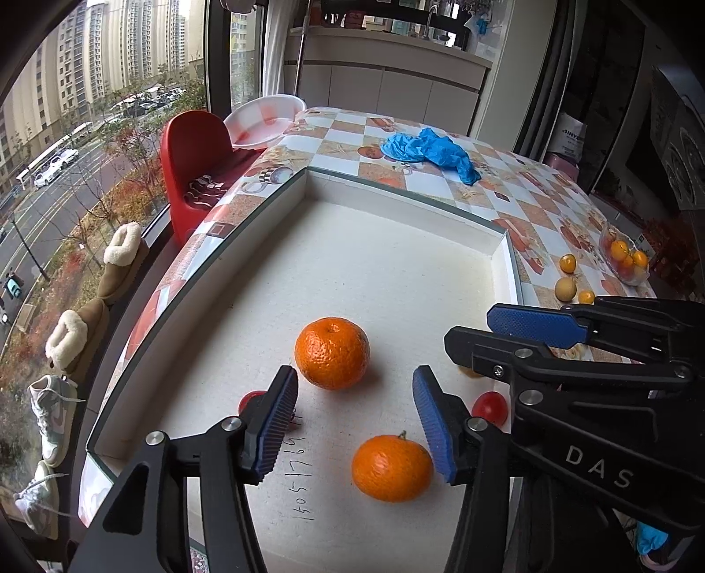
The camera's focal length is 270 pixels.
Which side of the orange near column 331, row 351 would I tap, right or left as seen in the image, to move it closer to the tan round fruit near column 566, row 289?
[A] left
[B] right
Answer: A
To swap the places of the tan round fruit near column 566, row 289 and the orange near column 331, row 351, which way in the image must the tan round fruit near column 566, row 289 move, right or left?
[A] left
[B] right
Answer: A
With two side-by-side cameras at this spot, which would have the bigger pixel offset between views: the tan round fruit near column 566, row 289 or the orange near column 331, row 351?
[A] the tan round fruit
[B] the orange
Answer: B
